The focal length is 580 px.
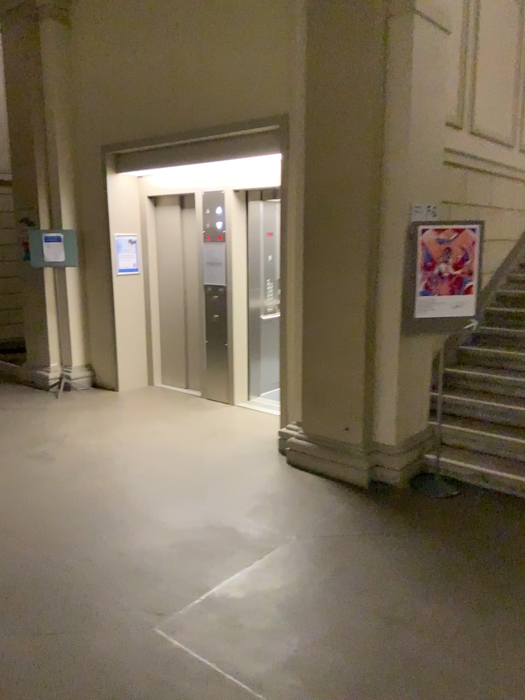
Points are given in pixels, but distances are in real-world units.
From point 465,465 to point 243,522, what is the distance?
5.54 ft

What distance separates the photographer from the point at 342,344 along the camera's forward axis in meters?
4.10

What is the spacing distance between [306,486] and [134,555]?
1354mm

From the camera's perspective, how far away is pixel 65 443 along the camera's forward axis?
191 inches

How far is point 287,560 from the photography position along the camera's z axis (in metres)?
3.11

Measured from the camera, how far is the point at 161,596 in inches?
110

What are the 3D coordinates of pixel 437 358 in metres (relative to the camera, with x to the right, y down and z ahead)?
(1.37, 0.12, 4.50)

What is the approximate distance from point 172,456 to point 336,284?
187 cm

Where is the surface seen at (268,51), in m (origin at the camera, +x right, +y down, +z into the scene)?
(0.05, -2.33, 4.66)

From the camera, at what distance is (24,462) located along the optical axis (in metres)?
4.43

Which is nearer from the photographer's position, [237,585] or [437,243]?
[237,585]

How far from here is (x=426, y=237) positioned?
147 inches

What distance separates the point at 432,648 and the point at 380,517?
3.84 ft

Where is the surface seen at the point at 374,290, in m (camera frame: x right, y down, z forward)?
(0.77, -0.36, 3.93)

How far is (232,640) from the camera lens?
2.50m

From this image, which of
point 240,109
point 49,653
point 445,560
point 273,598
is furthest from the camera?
point 240,109

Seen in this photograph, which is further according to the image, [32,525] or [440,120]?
[440,120]

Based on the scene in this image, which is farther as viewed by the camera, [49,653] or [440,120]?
[440,120]

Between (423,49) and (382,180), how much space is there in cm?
90

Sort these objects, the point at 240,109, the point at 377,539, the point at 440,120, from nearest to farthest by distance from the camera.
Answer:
the point at 377,539, the point at 440,120, the point at 240,109

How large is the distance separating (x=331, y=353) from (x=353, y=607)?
1867mm

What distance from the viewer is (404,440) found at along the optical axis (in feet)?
13.9

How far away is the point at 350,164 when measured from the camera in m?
3.85
